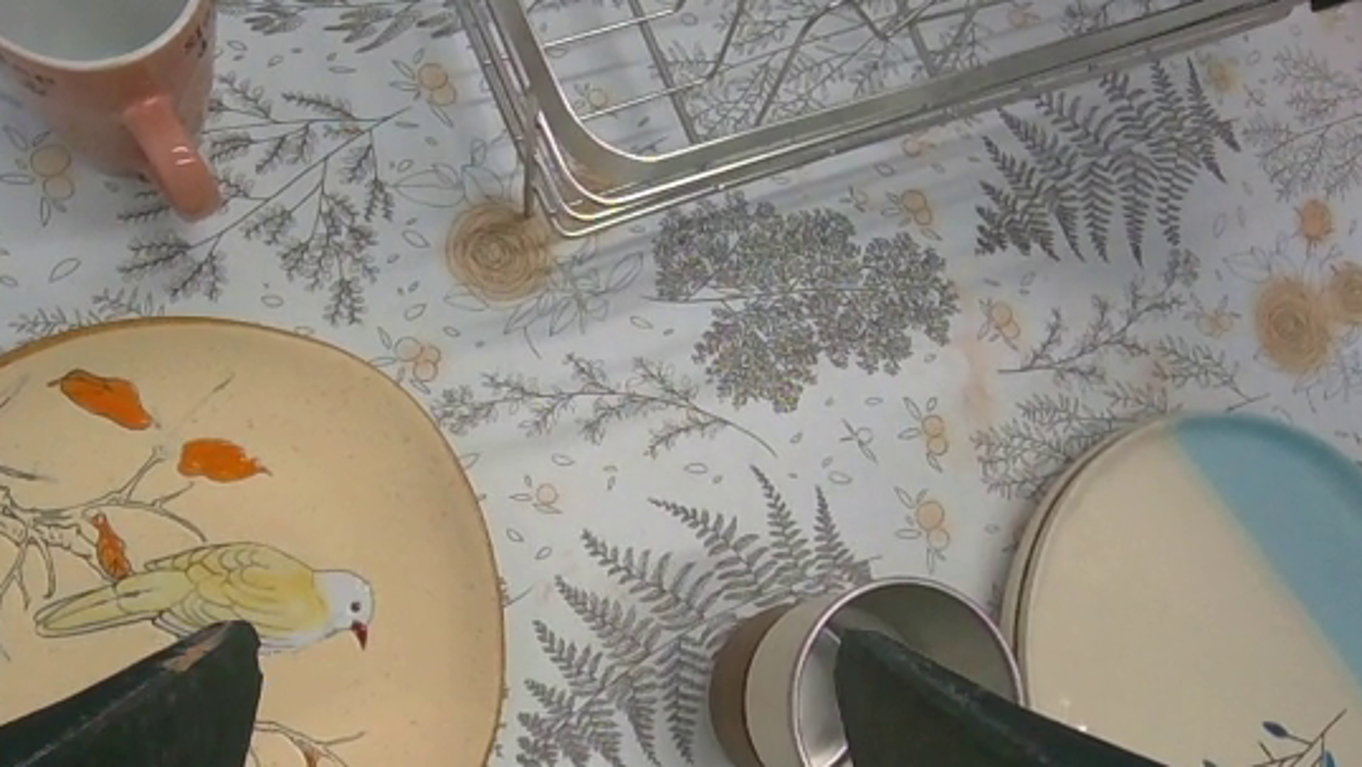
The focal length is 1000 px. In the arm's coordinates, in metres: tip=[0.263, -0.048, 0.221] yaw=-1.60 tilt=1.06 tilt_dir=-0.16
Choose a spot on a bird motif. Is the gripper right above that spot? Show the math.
Bird motif: pixel (297, 606)
Going straight down, the gripper lands at: (420, 675)
Gap right in the image ≈ -0.041 m
Gap up in the image ≈ 0.022 m
Image right, in the arm's axes = (cos(yaw), sin(yaw)) = (cos(-1.60), sin(-1.60)) = (-0.029, -1.000)
Image up, in the arm's axes = (-sin(yaw), cos(yaw)) = (1.000, -0.029)
Move = gap right × image right + gap up × image up = -0.041 × (-0.029, -1.000) + 0.022 × (1.000, -0.029) = (0.023, 0.040) m
New position = tip + move = (0.263, -0.048) + (0.023, 0.040) = (0.286, -0.008) m
Distance to move = √(0.023² + 0.040²) = 0.046 m
Lined up (within 0.02 m)? 0.046 ≥ 0.02, so no
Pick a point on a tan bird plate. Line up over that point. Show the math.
Tan bird plate: pixel (137, 482)
Going straight down, the gripper lands at: (420, 675)
Gap right in the image ≈ -0.093 m
Gap up in the image ≈ 0.060 m
Image right, in the arm's axes = (cos(yaw), sin(yaw)) = (cos(-1.60), sin(-1.60)) = (-0.029, -1.000)
Image up, in the arm's axes = (-sin(yaw), cos(yaw)) = (1.000, -0.029)
Move = gap right × image right + gap up × image up = -0.093 × (-0.029, -1.000) + 0.060 × (1.000, -0.029) = (0.063, 0.091) m
New position = tip + move = (0.263, -0.048) + (0.063, 0.091) = (0.326, 0.043) m
Distance to move = √(0.063² + 0.091²) = 0.111 m
Lined up before moving (within 0.02 m)? 0.111 ≥ 0.02, so no
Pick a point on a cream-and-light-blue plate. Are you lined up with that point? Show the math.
Cream-and-light-blue plate: pixel (1196, 608)
Going straight down, the gripper lands at: (420, 675)
Gap right in the image ≈ 0.311 m
Gap up in the image ≈ 0.030 m
Image right, in the arm's axes = (cos(yaw), sin(yaw)) = (cos(-1.60), sin(-1.60)) = (-0.029, -1.000)
Image up, in the arm's axes = (-sin(yaw), cos(yaw)) = (1.000, -0.029)
Move = gap right × image right + gap up × image up = 0.311 × (-0.029, -1.000) + 0.030 × (1.000, -0.029) = (0.021, -0.312) m
New position = tip + move = (0.263, -0.048) + (0.021, -0.312) = (0.284, -0.360) m
Distance to move = √(0.021² + (-0.312)²) = 0.313 m
Lined up (within 0.02 m)? 0.313 ≥ 0.02, so no
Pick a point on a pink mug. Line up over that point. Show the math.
Pink mug: pixel (87, 1)
Going straight down, the gripper lands at: (420, 675)
Gap right in the image ≈ -0.113 m
Gap up in the image ≈ 0.203 m
Image right, in the arm's axes = (cos(yaw), sin(yaw)) = (cos(-1.60), sin(-1.60)) = (-0.029, -1.000)
Image up, in the arm's axes = (-sin(yaw), cos(yaw)) = (1.000, -0.029)
Move = gap right × image right + gap up × image up = -0.113 × (-0.029, -1.000) + 0.203 × (1.000, -0.029) = (0.206, 0.107) m
New position = tip + move = (0.263, -0.048) + (0.206, 0.107) = (0.469, 0.059) m
Distance to move = √(0.206² + 0.107²) = 0.232 m
Lined up before moving (within 0.02 m)? 0.232 ≥ 0.02, so no
